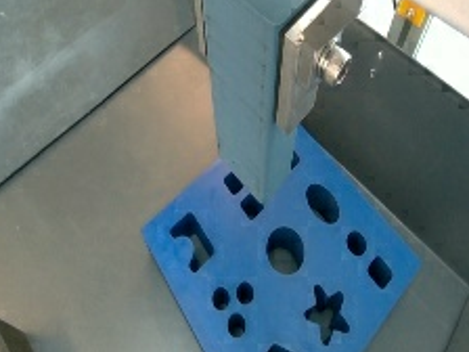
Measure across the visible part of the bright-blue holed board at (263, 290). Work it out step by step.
Real size ≈ 22.6 cm
Edges: (202, 343), (367, 201)
Size in the image = √((367 − 202)² + (343 − 201)²) = 218 px
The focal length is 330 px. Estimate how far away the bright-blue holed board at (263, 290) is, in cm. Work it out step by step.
Distance from the camera = focal length × real size / size in the image = 330 × 22.6 / 218 = 34.2 cm
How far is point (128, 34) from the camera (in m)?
0.55
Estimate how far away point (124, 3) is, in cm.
54.6
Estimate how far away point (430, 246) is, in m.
0.42
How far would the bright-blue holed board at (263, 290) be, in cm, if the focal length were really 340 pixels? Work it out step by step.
Distance from the camera = focal length × real size / size in the image = 340 × 22.6 / 218 = 35.2 cm
